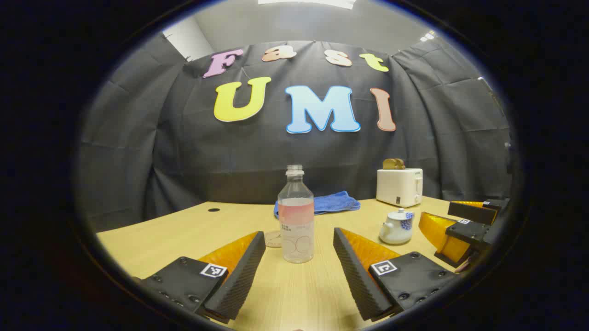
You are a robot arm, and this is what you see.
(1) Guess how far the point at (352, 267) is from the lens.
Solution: 78 millimetres or so.
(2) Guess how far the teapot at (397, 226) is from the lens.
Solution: 240 millimetres or so.
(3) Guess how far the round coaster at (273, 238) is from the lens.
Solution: 340 millimetres or so.
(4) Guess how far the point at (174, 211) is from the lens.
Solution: 690 millimetres or so.
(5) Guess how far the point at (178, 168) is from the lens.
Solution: 700 millimetres or so.
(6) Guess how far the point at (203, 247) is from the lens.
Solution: 261 millimetres or so.
